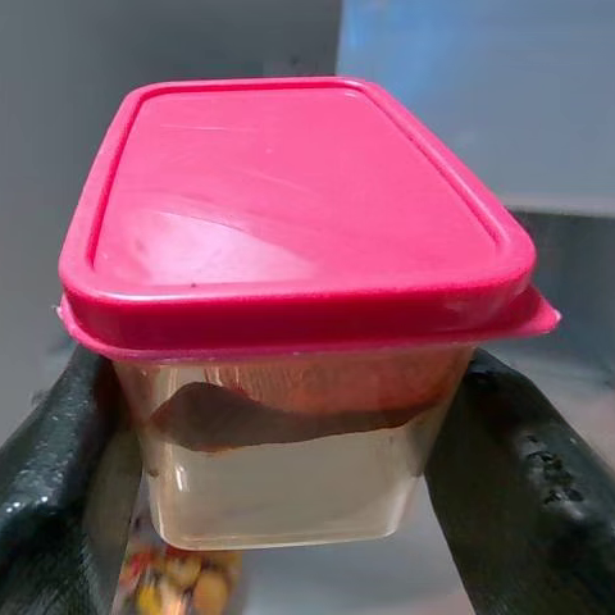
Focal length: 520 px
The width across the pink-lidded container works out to 6 centimetres.
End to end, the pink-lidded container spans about 10 centimetres.
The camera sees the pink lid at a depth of 8 centimetres.
